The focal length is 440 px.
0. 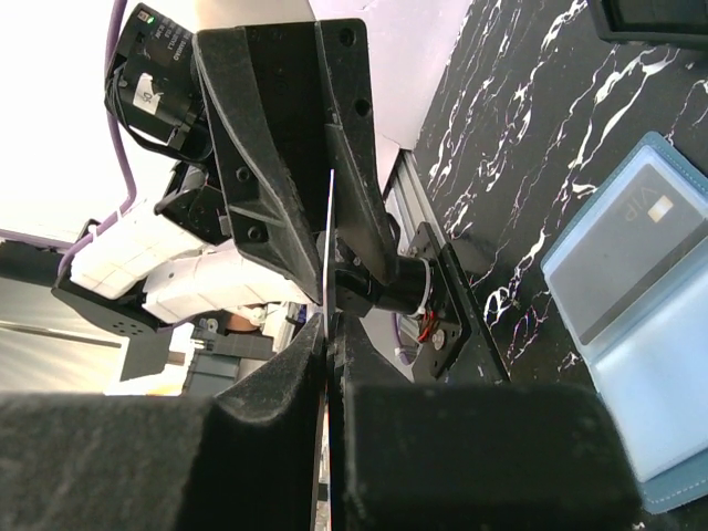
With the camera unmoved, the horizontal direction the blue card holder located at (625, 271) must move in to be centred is left.
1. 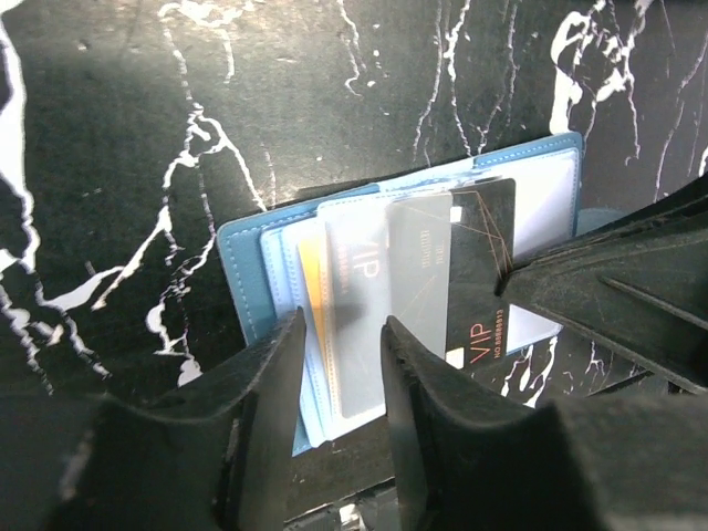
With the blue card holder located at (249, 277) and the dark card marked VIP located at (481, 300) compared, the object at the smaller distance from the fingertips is the blue card holder.
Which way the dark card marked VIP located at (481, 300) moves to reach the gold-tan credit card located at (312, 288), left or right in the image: left.
